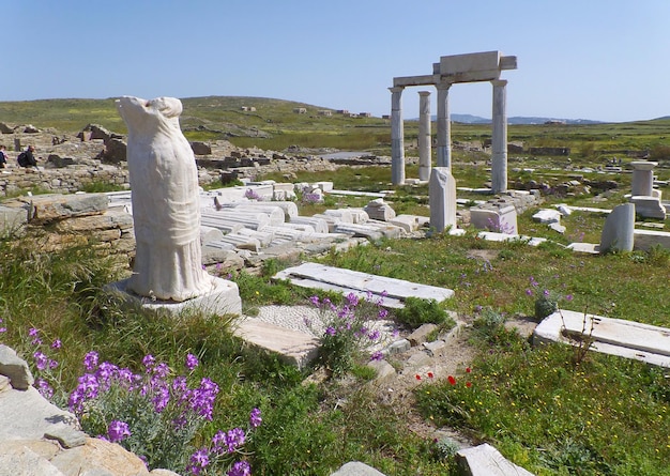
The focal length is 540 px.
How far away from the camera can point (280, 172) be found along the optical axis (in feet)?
75.8

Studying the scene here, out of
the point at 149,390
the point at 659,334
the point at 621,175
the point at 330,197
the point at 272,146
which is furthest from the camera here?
the point at 272,146

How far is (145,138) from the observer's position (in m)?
4.88

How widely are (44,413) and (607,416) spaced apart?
12.9 feet

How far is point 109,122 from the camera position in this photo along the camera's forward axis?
2515 inches

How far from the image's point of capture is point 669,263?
9.52 m

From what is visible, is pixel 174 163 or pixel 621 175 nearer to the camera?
pixel 174 163

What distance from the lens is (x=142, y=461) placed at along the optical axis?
2625mm

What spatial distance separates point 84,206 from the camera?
6.43m

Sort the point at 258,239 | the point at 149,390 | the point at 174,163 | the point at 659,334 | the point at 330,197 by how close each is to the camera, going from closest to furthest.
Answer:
the point at 149,390 < the point at 174,163 < the point at 659,334 < the point at 258,239 < the point at 330,197

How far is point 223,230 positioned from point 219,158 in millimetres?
16625

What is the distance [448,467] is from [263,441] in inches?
49.2

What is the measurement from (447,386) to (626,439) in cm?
136

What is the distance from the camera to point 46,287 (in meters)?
4.88

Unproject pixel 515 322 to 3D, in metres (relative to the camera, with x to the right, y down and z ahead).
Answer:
(2.10, 0.99, 6.32)

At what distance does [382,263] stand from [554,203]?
12.4 meters

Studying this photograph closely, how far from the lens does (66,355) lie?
154 inches

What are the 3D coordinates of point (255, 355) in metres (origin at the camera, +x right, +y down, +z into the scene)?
(-0.70, 1.03, 4.76)

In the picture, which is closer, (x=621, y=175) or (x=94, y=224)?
(x=94, y=224)

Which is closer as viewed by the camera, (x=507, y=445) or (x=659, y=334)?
(x=507, y=445)

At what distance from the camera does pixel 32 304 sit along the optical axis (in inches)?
179

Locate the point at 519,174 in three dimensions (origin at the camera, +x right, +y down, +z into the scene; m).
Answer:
(8.80, -3.01, 25.84)

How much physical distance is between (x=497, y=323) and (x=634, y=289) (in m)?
3.09
